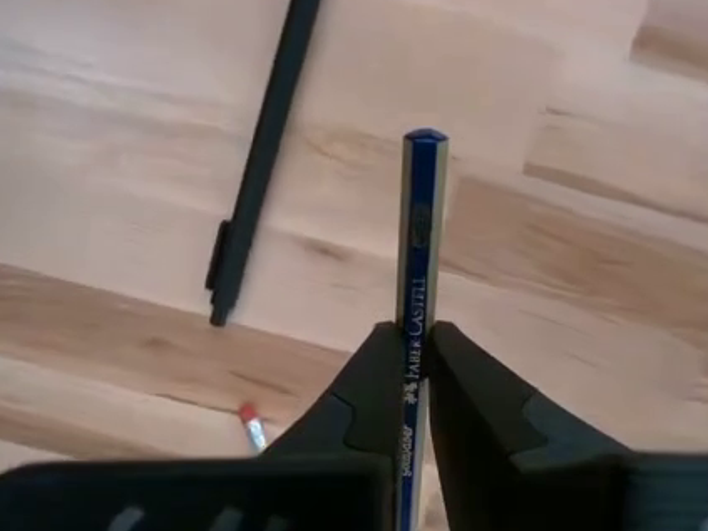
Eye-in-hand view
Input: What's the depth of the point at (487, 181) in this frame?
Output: 20.1 centimetres
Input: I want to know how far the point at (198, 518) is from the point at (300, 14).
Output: 18.0 centimetres
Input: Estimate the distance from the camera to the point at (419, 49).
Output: 18.8 centimetres
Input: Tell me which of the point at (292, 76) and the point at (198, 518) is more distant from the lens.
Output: The point at (292, 76)
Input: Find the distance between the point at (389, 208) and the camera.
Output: 20.7 centimetres
